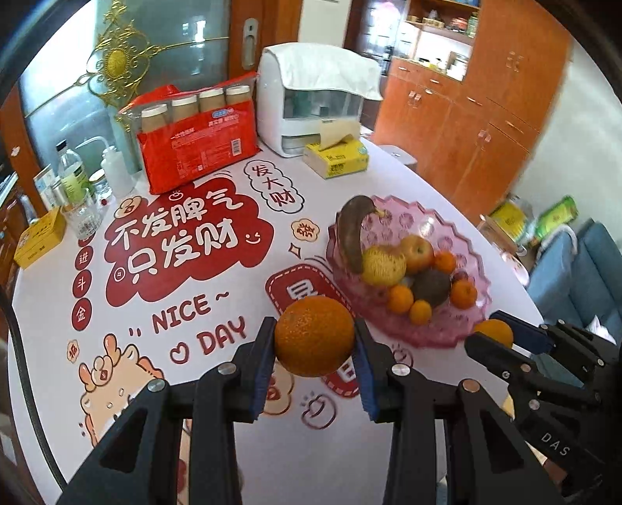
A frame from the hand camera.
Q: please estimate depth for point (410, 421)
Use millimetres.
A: 51 millimetres
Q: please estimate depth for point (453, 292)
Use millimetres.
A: 302 millimetres
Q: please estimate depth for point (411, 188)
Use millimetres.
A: 574 millimetres
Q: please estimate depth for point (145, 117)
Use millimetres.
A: 324 millimetres
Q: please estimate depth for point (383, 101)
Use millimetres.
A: 1878 millimetres
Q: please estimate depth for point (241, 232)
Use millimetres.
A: 408 millimetres
